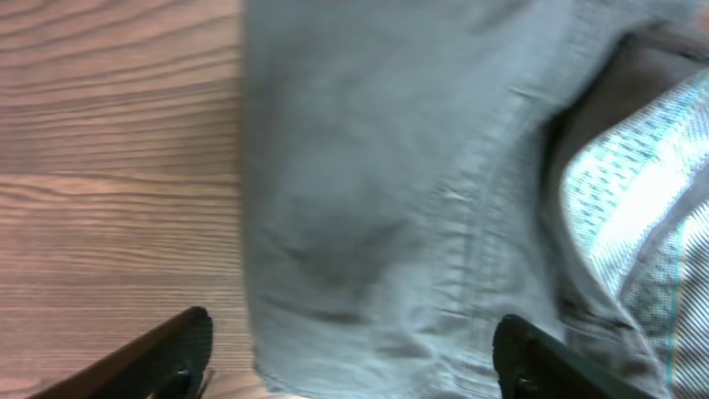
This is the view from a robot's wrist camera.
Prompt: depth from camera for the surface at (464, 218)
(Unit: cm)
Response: ~23.5 centimetres

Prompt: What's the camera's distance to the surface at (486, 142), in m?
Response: ~0.221 metres

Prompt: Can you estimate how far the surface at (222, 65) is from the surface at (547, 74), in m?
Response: ~0.189 metres

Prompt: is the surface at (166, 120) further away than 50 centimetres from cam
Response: nope

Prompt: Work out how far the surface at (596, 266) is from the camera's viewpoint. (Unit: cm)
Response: ~23.1 centimetres

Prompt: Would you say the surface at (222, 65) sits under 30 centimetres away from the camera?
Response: yep

